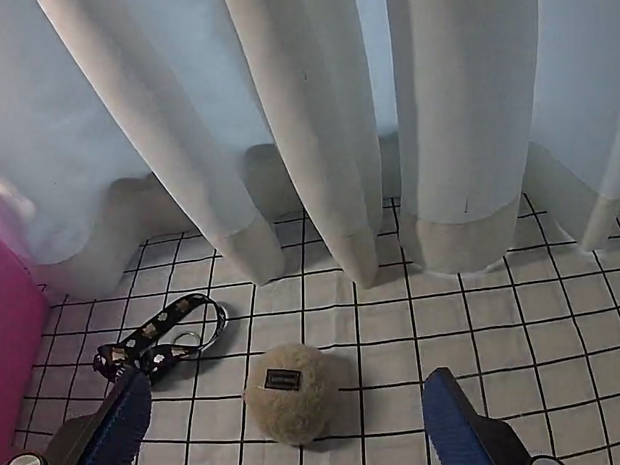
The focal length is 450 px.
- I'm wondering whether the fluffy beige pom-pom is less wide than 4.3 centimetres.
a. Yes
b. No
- b
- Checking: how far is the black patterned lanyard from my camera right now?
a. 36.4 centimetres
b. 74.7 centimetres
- a
